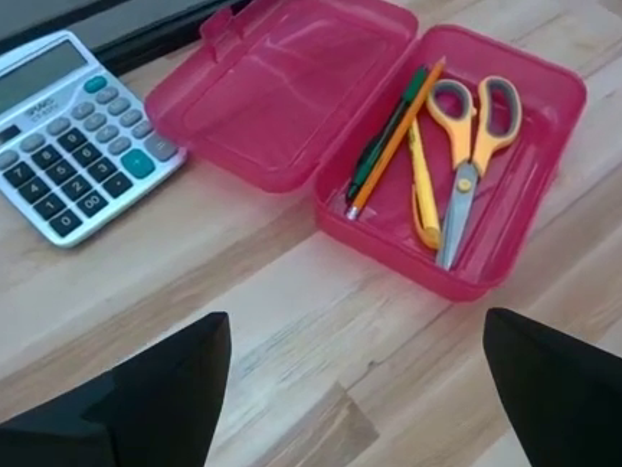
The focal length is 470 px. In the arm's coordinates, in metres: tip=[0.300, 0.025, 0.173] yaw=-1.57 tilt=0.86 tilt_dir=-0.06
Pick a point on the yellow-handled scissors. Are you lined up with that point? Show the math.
Yellow-handled scissors: at (470, 163)
Going straight down, the gripper lands at: (310, 436)
Offset right in the picture ≈ 0.121 m
Offset up in the picture ≈ 0.193 m
Picture right, in the arm's axes = (cos(yaw), sin(yaw)) = (cos(-1.57), sin(-1.57)) = (0.001, -1.000)
Picture up, in the arm's axes = (-sin(yaw), cos(yaw)) = (1.000, 0.001)
Move = offset right * picture right + offset up * picture up = 0.121 * (0.001, -1.000) + 0.193 * (1.000, 0.001) = (0.193, -0.121) m
Target = tip + move = (0.300, 0.025) + (0.193, -0.121) = (0.493, -0.096) m
Distance to move = sqrt(0.193^2 + (-0.121)^2) = 0.228 m
Lined up (within 0.02 m)? 0.228 >= 0.02, so no
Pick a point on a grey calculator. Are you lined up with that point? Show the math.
Grey calculator: at (41, 114)
Going straight down, the gripper lands at: (310, 436)
Offset right in the picture ≈ -0.202 m
Offset up in the picture ≈ 0.218 m
Picture right, in the arm's axes = (cos(yaw), sin(yaw)) = (cos(-1.57), sin(-1.57)) = (0.001, -1.000)
Picture up, in the arm's axes = (-sin(yaw), cos(yaw)) = (1.000, 0.001)
Move = offset right * picture right + offset up * picture up = -0.202 * (0.001, -1.000) + 0.218 * (1.000, 0.001) = (0.218, 0.202) m
Target = tip + move = (0.300, 0.025) + (0.218, 0.202) = (0.518, 0.227) m
Distance to move = sqrt(0.218^2 + 0.202^2) = 0.297 m
Lined up (within 0.02 m)? 0.297 >= 0.02, so no
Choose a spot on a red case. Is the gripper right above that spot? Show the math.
Red case: at (277, 101)
Going straight down, the gripper lands at: (310, 436)
Offset right in the picture ≈ -0.028 m
Offset up in the picture ≈ 0.250 m
Picture right, in the arm's axes = (cos(yaw), sin(yaw)) = (cos(-1.57), sin(-1.57)) = (0.001, -1.000)
Picture up, in the arm's axes = (-sin(yaw), cos(yaw)) = (1.000, 0.001)
Move = offset right * picture right + offset up * picture up = -0.028 * (0.001, -1.000) + 0.250 * (1.000, 0.001) = (0.250, 0.028) m
Target = tip + move = (0.300, 0.025) + (0.250, 0.028) = (0.550, 0.053) m
Distance to move = sqrt(0.250^2 + 0.028^2) = 0.252 m
Lined up (within 0.02 m)? 0.252 >= 0.02, so no
